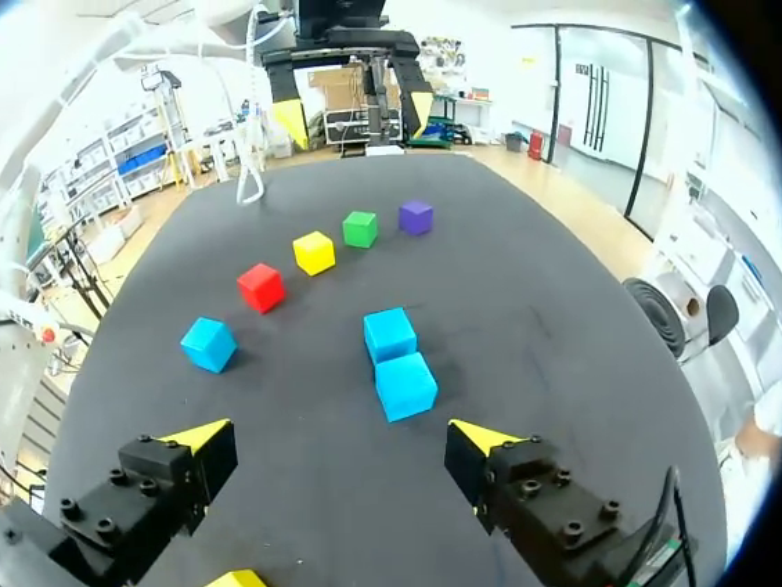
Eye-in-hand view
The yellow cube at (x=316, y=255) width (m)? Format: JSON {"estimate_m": 0.042}
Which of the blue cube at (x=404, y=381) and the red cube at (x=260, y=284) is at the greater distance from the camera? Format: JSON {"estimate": "red cube"}
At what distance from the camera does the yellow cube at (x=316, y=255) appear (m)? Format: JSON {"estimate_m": 0.285}
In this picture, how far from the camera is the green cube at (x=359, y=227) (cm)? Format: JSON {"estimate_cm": 31.0}
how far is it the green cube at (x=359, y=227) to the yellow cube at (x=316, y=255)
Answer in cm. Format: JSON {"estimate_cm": 6.3}
